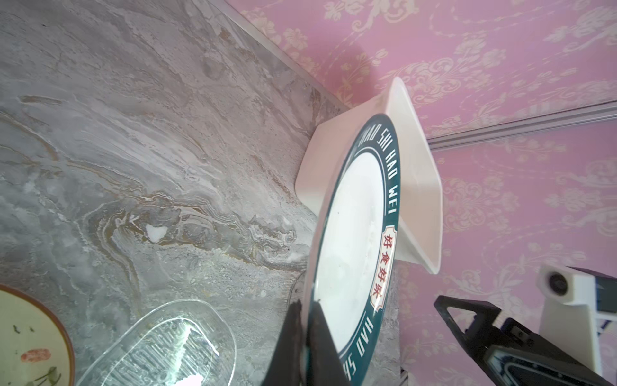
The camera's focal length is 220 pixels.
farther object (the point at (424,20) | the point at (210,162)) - the point at (424,20)
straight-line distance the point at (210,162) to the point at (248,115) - 4.0in
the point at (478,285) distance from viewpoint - 25.5in
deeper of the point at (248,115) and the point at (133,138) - the point at (248,115)
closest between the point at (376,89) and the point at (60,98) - the point at (60,98)
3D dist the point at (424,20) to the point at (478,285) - 26.9in
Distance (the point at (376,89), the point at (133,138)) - 20.0in
